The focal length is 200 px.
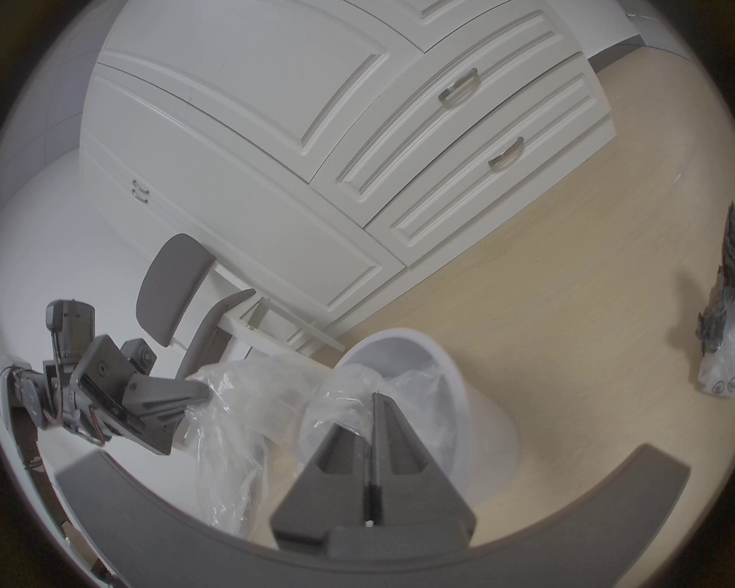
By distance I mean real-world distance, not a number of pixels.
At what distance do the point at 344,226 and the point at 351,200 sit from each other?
7.6 cm

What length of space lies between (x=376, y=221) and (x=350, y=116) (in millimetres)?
260

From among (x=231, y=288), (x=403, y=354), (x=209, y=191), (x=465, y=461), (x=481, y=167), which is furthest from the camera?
(x=231, y=288)

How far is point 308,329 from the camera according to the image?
714mm

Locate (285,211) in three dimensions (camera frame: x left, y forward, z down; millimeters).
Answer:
(226, 502, -229)

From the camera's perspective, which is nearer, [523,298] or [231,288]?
[523,298]

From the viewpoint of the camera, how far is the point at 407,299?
65.1cm

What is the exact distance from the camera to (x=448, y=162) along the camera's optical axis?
383mm

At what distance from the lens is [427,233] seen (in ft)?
1.686

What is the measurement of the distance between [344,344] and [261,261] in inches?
18.12

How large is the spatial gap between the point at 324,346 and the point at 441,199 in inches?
32.46

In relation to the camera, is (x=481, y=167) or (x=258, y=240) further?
(x=258, y=240)

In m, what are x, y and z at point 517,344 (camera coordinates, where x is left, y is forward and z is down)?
(-0.269, 0.298, 0.089)

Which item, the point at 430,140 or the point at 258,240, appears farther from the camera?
the point at 258,240

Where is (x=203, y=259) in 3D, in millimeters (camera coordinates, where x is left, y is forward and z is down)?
(533, 526, -115)

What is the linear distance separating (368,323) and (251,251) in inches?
19.62

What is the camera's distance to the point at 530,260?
354 mm

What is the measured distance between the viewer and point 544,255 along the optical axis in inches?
12.99

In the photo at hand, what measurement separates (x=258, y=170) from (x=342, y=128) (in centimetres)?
24.2

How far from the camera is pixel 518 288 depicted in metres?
0.352

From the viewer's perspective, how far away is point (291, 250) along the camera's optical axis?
58.9 centimetres

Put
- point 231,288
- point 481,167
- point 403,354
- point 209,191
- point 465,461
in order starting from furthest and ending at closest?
point 231,288 > point 209,191 > point 481,167 > point 403,354 > point 465,461

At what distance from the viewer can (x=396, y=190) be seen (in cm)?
44.2
